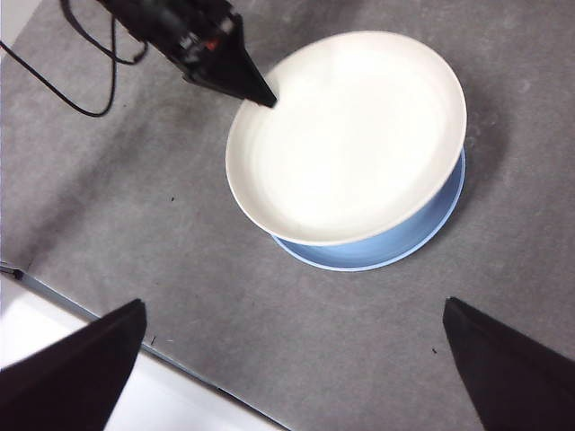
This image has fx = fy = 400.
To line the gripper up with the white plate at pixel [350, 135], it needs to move 5.1 cm to the right.
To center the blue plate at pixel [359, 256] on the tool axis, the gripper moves 5.8 cm to the right and 9.6 cm down.
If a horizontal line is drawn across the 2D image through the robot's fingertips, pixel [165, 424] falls below it.
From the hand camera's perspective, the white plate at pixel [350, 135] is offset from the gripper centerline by 0.6 cm up.
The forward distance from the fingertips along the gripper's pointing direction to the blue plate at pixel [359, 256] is 22.3 cm.
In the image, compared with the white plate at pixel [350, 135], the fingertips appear lower.
